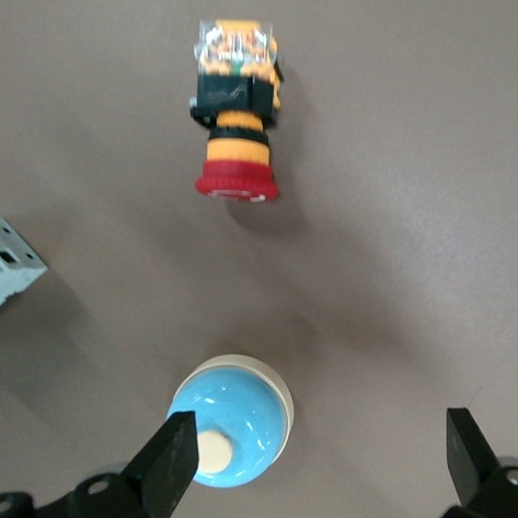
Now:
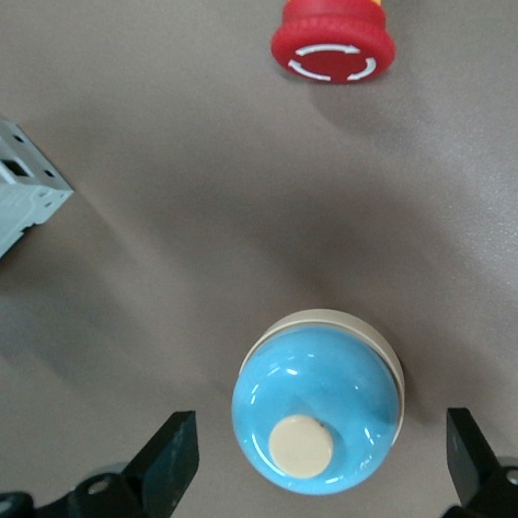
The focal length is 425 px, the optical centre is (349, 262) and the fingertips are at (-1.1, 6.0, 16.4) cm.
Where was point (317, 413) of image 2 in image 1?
[223, 428]
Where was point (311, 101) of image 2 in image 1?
[226, 211]
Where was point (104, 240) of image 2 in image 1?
[71, 304]
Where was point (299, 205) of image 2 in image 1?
[217, 281]
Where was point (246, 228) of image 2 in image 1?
[179, 297]
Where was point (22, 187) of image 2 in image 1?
[12, 271]
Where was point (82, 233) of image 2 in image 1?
[53, 299]
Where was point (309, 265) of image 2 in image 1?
[225, 322]
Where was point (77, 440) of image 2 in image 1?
[42, 458]
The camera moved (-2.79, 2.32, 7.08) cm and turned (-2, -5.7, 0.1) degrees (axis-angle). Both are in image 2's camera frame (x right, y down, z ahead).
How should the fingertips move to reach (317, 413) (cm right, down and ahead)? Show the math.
Match in image 1: (223, 428)
Lens distortion: small
With the camera's turn undone = (223, 428) rotated by (2, 5.7, -0.1) degrees = (269, 408)
Parallax in x = 269 - 317 = -48 px
Pixels from centre = 269 - 349 = -80 px
Depth = (focal length * move right - pixels from centre * move ahead) / parallax = (425 * (-2.79) - (-80) * 7.08) / (-48) = (-1185.75 - (-566.4)) / (-48) = -619.35 / (-48) = 12.9 cm
Right of the camera = (x - centre x) * depth / focal length = (317 - 349) * 12.9 / 425 = -1.0 cm
Down from the camera = (y - centre y) * depth / focal length = (413 - 262) * 12.9 / 425 = 4.6 cm
Offset = (right, down, depth) - fingertips = (-1.0, 4.6, 12.9) - (-1.1, 6.0, 16.4) = (0.1, -1.4, -3.5) cm
Between the fingers? maybe
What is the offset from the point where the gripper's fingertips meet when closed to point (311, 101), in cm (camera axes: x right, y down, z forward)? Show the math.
Match in image 1: (226, 211)
Lens distortion: small
With the camera's turn undone = (226, 211) rotated by (2, 5.7, -0.1) degrees = (270, 197)
Parallax in y = 197 - 101 = 96 px
Pixels from centre = 197 - 262 = -65 px
Depth = (focal length * move down - pixels from centre * move ahead) / parallax = (425 * 2.32 - (-65) * 7.08) / 96 = (986 - (-460.2)) / 96 = 1446.2 / 96 = 15.1 cm
Right of the camera = (x - centre x) * depth / focal length = (311 - 349) * 15.1 / 425 = -1.4 cm
Down from the camera = (y - centre y) * depth / focal length = (101 - 262) * 15.1 / 425 = -5.7 cm
Offset = (right, down, depth) - fingertips = (-1.4, -5.7, 15.1) - (-1.1, 6.0, 16.4) = (-0.3, -11.7, -1.3) cm
Between the fingers? no
